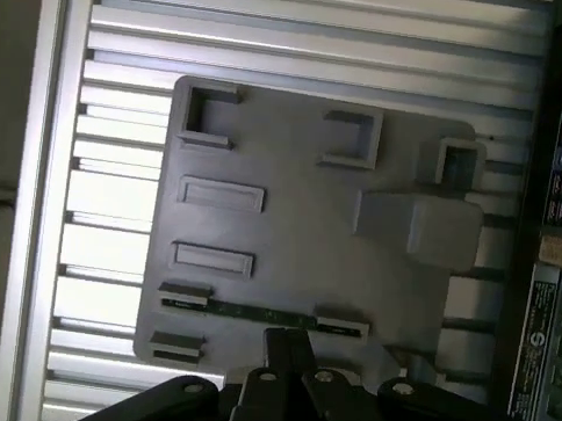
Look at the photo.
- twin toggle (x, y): Not visible.
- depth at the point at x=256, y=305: 328 mm.
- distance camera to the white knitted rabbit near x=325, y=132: Not in this picture.
